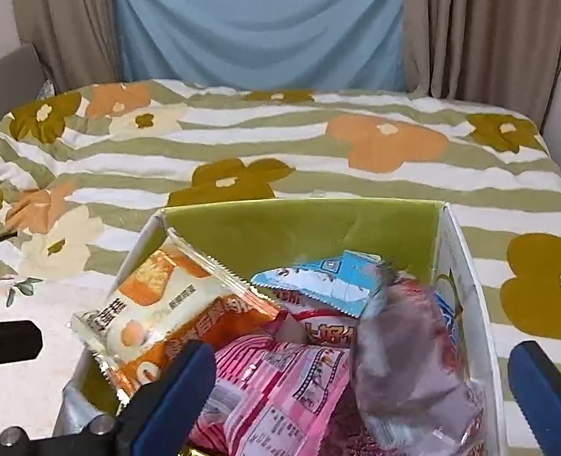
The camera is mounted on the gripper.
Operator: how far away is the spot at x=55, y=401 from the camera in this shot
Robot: About 32.5 centimeters.
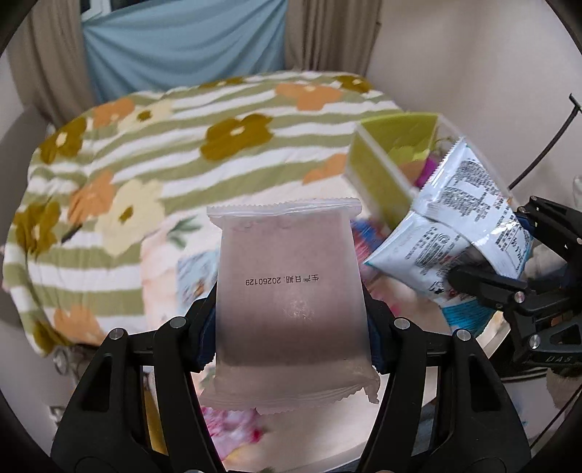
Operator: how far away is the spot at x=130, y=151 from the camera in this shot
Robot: About 67.5 centimeters.
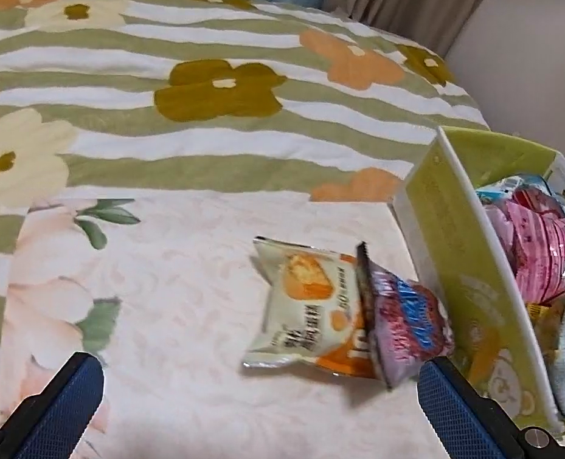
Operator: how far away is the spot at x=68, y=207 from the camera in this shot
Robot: About 32.5 centimeters.
